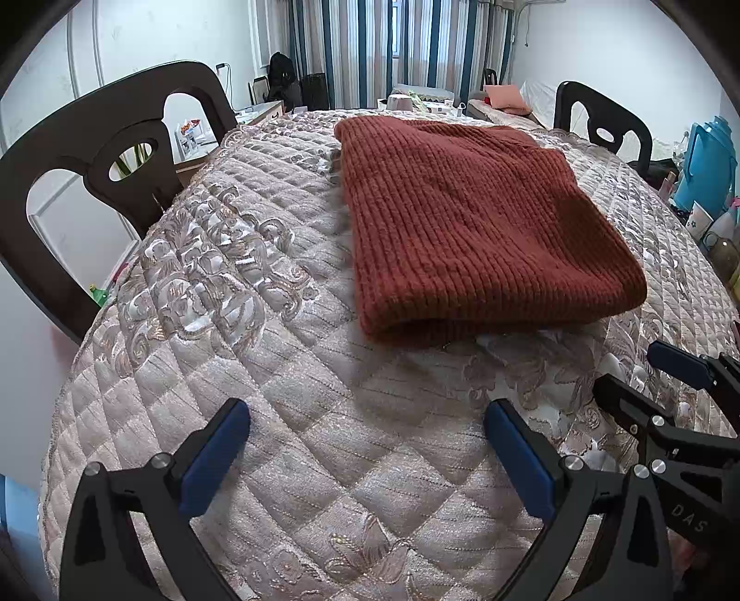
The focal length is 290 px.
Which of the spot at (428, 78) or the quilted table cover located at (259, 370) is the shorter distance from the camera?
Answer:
quilted table cover located at (259, 370)
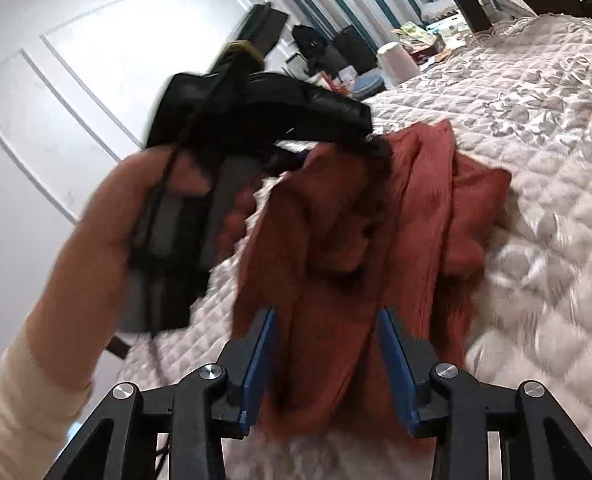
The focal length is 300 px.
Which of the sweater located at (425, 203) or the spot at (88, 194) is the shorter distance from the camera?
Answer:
sweater located at (425, 203)
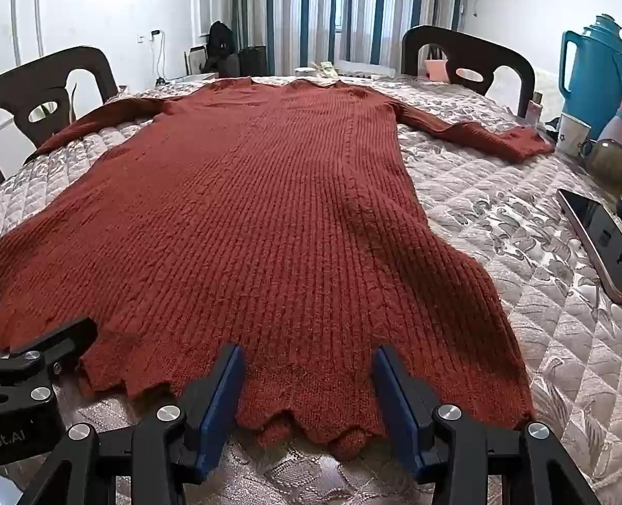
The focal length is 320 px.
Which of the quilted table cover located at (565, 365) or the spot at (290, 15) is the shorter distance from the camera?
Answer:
quilted table cover located at (565, 365)
